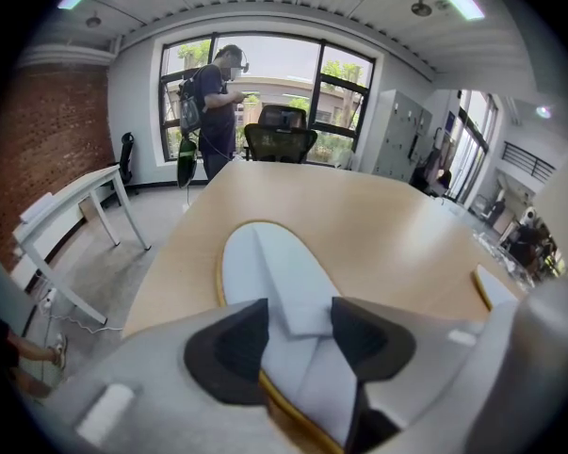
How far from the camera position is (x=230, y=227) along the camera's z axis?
0.647 ft

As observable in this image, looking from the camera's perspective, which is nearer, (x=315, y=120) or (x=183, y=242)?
(x=183, y=242)

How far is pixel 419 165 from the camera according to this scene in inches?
78.48

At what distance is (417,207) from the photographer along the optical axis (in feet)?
1.20

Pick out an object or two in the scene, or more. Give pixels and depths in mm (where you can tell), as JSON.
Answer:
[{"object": "office chair", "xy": [279, 142], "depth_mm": 931}, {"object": "person", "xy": [217, 104]}]

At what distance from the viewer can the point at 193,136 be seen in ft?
2.94

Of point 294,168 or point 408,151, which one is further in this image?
point 408,151

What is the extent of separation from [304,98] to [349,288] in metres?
2.71

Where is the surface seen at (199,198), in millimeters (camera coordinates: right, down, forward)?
(-171, -58, 263)

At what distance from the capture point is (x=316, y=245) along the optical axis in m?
0.18

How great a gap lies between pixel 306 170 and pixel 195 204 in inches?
15.82

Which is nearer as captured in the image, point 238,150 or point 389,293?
point 389,293

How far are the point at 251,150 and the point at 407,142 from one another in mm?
2266

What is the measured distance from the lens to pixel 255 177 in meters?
0.38

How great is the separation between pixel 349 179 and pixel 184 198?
2173 millimetres

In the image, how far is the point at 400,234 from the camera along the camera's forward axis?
226 millimetres

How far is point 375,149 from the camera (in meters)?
1.72

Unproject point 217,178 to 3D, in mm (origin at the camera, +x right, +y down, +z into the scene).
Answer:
(-184, -133, 363)
